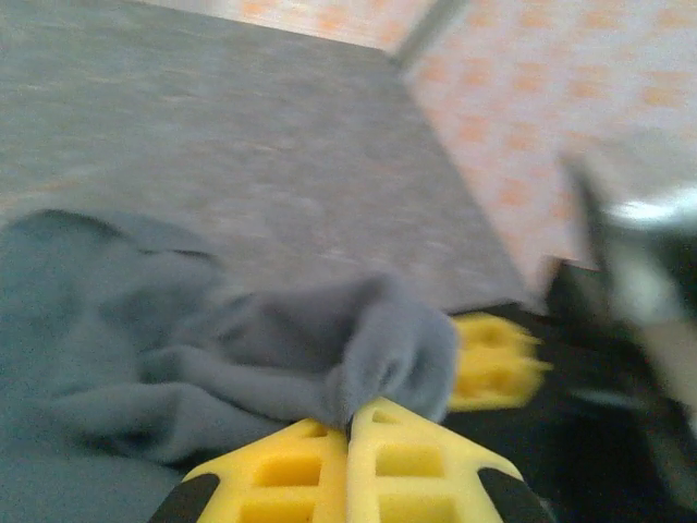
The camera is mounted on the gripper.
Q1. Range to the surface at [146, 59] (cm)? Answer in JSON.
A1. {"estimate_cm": 47.2}

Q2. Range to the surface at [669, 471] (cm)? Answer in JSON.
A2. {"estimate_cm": 11.4}

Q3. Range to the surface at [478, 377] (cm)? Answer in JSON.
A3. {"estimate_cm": 14.0}

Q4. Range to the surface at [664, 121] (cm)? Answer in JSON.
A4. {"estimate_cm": 57.7}

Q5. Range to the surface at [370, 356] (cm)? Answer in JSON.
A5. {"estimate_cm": 9.1}

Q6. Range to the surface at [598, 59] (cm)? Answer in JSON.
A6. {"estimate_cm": 61.6}

